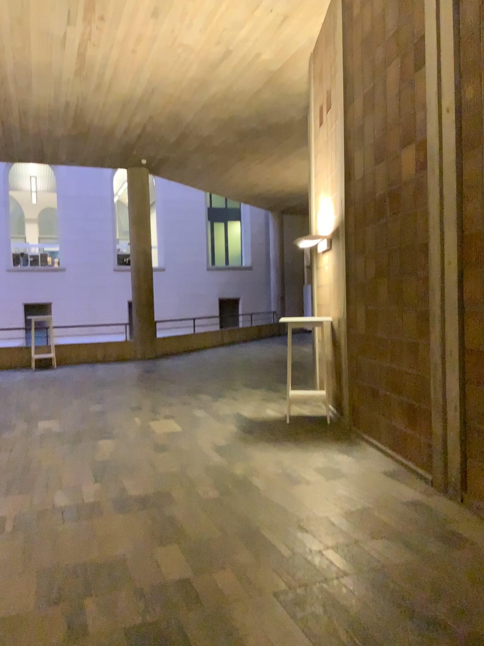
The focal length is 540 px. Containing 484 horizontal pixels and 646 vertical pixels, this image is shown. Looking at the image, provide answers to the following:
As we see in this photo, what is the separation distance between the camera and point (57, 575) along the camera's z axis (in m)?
2.77

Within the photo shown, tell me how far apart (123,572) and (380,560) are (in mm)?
1346

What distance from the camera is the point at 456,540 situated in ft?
10.0

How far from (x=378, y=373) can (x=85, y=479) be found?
2.69 meters

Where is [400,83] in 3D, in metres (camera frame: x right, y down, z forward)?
(1.25, -1.82, 4.21)

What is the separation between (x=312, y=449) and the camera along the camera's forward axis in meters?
4.88

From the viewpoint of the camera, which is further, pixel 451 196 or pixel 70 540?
pixel 451 196

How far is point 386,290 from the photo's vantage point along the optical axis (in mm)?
4746

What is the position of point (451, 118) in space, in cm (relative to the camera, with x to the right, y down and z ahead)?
(138, -130, 354)

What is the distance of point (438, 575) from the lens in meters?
2.68

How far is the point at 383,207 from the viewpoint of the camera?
470 cm

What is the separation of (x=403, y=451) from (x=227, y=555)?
6.84ft

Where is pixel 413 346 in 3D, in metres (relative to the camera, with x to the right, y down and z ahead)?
(1.36, 0.23, 4.24)

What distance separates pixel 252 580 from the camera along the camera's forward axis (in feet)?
8.76

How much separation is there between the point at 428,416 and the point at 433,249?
122 centimetres

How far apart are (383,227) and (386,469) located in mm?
2051

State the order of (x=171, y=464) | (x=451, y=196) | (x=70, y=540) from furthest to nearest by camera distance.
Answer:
1. (x=171, y=464)
2. (x=451, y=196)
3. (x=70, y=540)

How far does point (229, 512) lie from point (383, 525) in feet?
3.19

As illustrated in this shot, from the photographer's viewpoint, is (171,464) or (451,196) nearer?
(451,196)

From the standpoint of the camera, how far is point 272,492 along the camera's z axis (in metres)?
3.87

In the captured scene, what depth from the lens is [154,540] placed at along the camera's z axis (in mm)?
3133

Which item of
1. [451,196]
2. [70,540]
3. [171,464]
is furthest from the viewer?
[171,464]
